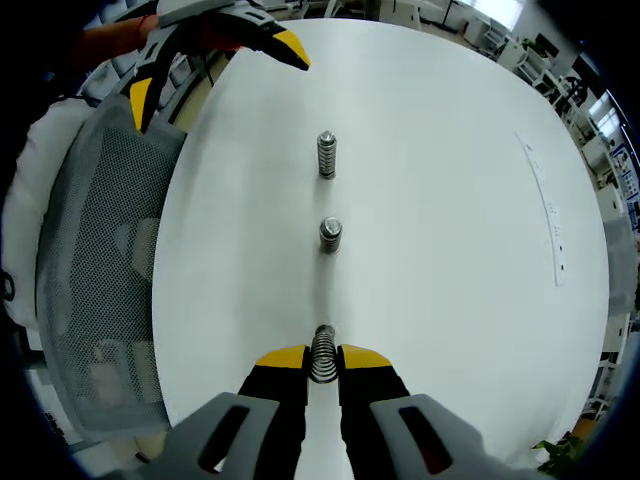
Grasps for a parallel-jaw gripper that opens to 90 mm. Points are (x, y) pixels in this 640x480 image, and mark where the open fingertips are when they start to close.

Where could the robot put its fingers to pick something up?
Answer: [[307, 238], [352, 240]]

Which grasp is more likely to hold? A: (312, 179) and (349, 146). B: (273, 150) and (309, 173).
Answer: A

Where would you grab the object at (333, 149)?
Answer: [[315, 170], [338, 147]]

